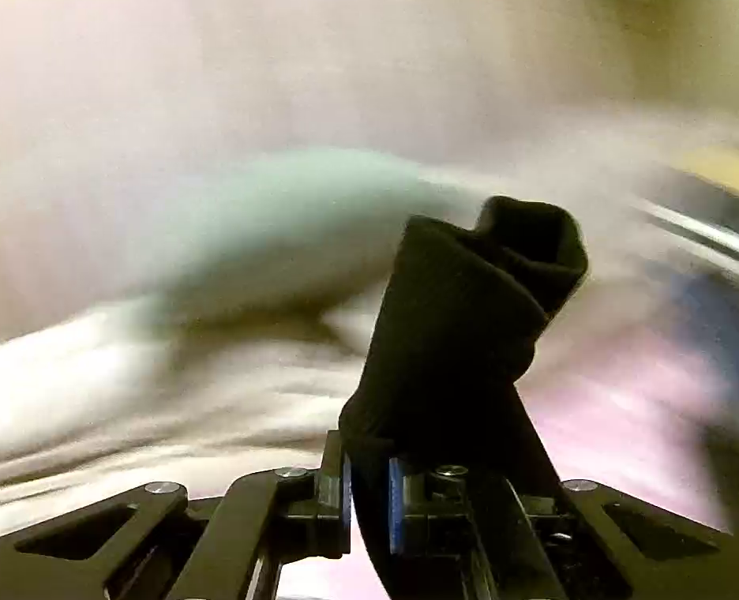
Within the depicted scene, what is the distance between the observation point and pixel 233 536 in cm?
7.5

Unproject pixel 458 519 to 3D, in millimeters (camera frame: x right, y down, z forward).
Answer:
(14, 34, 88)

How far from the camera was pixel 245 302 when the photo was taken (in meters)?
0.557

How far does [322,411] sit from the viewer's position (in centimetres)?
51.3

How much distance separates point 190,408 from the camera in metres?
0.540

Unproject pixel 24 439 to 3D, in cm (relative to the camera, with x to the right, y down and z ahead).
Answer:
(-38.0, 15.2, 56.8)

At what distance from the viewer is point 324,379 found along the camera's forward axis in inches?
20.68

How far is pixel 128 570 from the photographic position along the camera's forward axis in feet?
0.218

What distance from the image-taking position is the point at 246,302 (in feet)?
1.828

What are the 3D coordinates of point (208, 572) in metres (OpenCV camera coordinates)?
(-0.019, 0.033, 0.066)

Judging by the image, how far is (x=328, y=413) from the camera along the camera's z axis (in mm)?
511

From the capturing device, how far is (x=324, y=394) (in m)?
0.519
